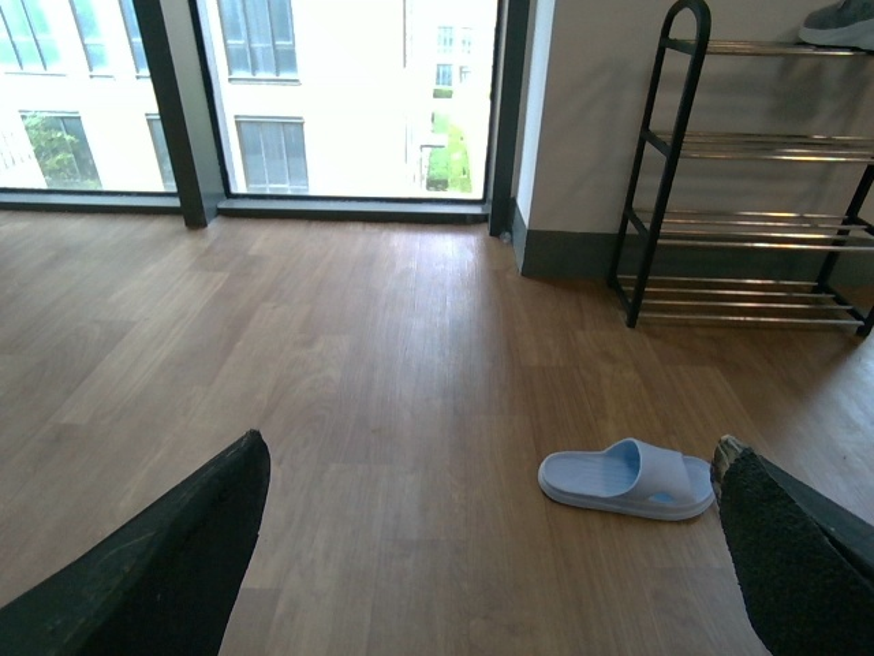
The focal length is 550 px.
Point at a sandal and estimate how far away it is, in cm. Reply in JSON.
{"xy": [627, 479], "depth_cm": 74.2}
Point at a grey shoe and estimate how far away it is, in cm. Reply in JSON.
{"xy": [840, 22], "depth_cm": 94.2}
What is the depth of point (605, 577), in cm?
63.8
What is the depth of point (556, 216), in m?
1.258
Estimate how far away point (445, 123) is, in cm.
172.2
